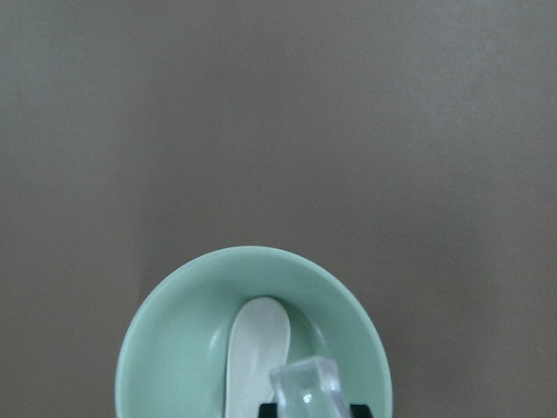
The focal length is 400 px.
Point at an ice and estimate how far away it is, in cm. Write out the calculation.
Pixel: (309, 389)
Edge pixels: (275, 397), (340, 385)
Apparent span = sqrt((340 - 275)^2 + (397 - 385)^2) = 66 px
Actual span ≈ 2.7 cm
Distance from the camera = focal length * actual span / apparent span = 400 * 2.7 / 66 = 16.4 cm
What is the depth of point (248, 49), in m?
0.288
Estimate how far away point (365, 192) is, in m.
0.253
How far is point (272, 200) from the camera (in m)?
0.263
